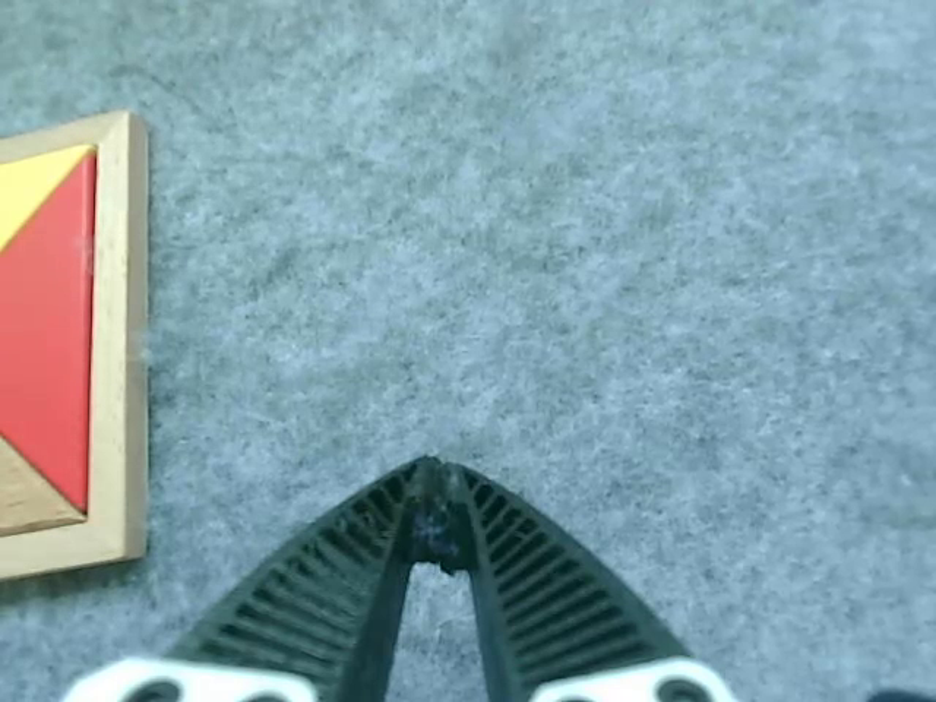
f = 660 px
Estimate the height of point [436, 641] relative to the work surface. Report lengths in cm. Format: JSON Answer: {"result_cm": 0.0}
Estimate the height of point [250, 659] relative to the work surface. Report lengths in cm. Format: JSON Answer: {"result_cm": 6.6}
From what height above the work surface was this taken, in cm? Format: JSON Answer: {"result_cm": 14.7}
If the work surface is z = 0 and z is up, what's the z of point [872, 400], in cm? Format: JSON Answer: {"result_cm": 0.0}
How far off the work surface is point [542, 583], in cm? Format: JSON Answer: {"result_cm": 4.9}
